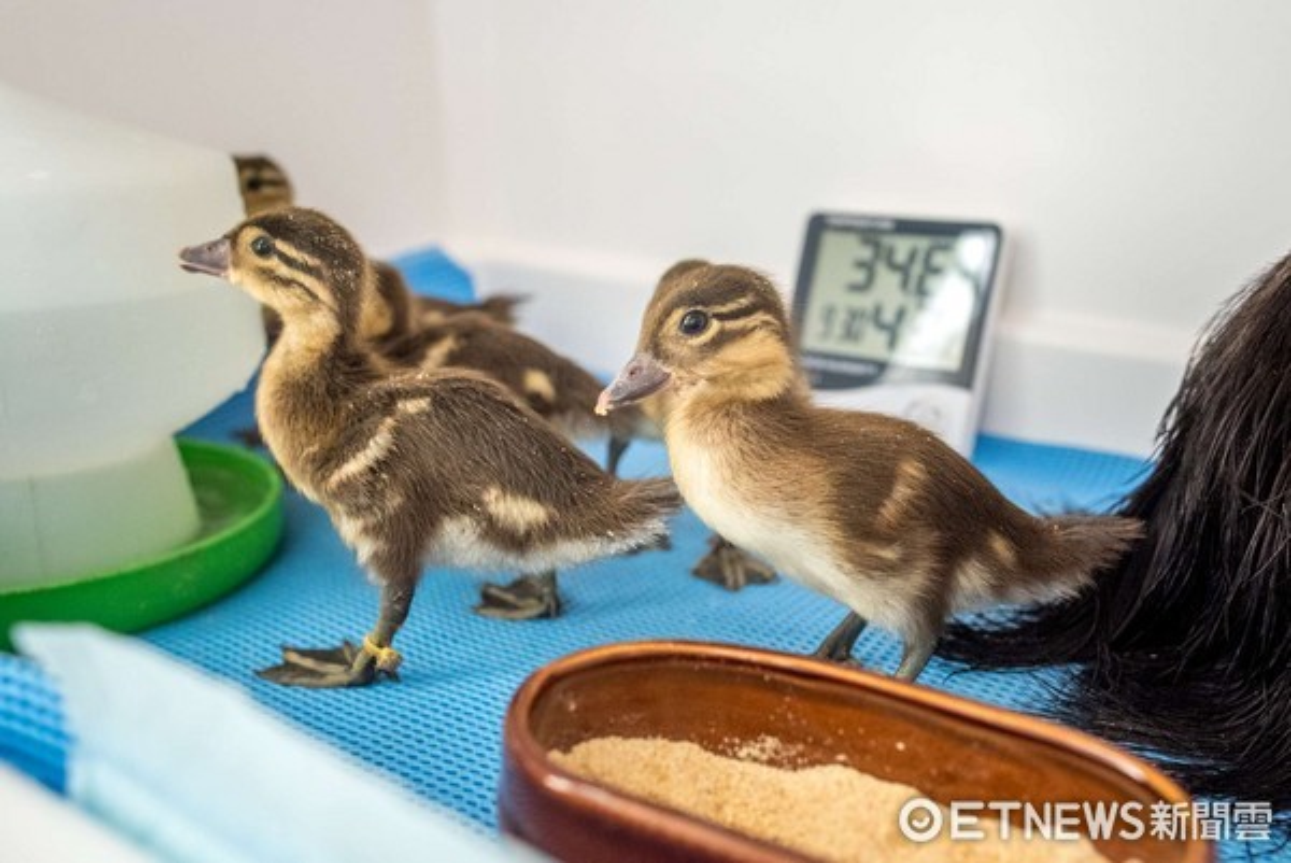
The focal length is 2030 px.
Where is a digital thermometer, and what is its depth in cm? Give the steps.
Pixel: (900, 317)
Edge pixels: (840, 214), (969, 453)
Size in the image = sqrt((969 - 840)^2 + (453 - 214)^2) = 272 px
Actual size ≈ 10.7 cm
Depth = focal length * actual size / size in the image = 2030 * 10.7 / 272 = 79.9 cm
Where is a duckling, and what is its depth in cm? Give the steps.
Pixel: (840, 476)
Edge pixels: (637, 343), (1055, 597)
Size in the image = sqrt((1055 - 637)^2 + (597 - 343)^2) = 489 px
Actual size ≈ 12.8 cm
Depth = focal length * actual size / size in the image = 2030 * 12.8 / 489 = 53.1 cm
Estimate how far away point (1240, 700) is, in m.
0.542
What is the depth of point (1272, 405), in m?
0.533
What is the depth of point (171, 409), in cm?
64.8
